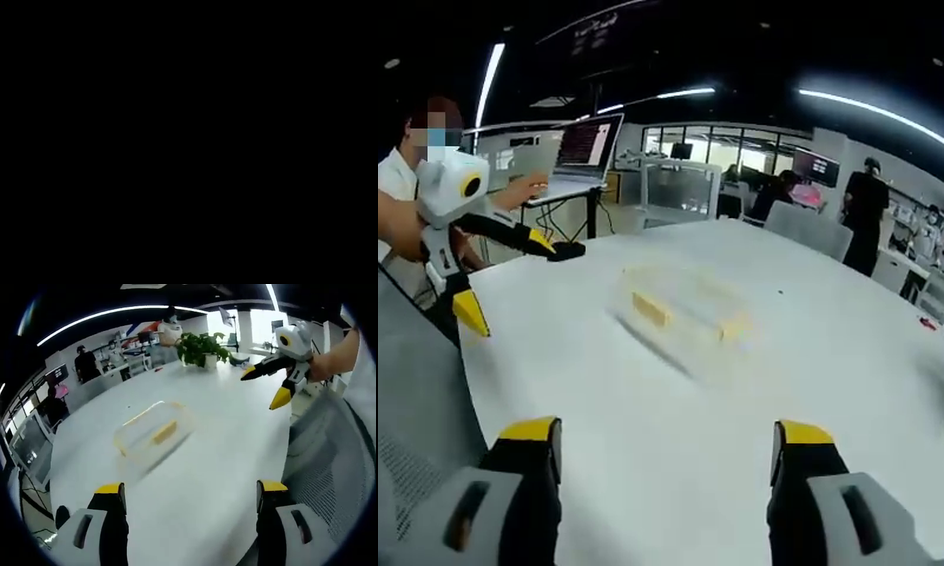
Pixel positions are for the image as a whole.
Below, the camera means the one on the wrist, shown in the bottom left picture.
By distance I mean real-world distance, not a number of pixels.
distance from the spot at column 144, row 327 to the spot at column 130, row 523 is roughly 592.9 centimetres
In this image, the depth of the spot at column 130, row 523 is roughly 15.6 centimetres.
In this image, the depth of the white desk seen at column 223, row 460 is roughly 25.0 centimetres.
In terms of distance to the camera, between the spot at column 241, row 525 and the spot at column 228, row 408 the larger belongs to the spot at column 228, row 408.
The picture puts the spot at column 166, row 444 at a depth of 30.8 centimetres.
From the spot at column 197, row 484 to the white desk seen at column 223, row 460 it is 7.5 centimetres.
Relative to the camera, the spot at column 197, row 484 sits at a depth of 21.7 centimetres.
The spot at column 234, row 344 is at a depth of 183.8 centimetres.
